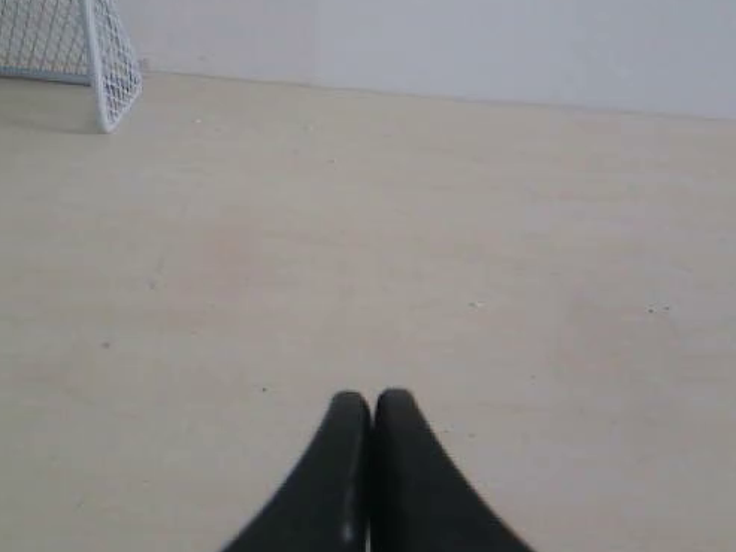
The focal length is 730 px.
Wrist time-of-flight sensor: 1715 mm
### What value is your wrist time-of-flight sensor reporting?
My wrist time-of-flight sensor is reporting 1715 mm.

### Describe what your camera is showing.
Two dark gripper fingers point out over a mostly empty, pale wood-like surface with small specks on it, with part of a small white-framed goal with a net at the top left and a pale wall along the back.

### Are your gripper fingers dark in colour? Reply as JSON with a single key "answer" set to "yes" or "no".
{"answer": "yes"}

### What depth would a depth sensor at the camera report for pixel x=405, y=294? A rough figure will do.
Roughly 43 centimeters

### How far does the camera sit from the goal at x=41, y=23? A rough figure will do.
Roughly 63 centimeters

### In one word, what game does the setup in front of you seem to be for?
Soccer

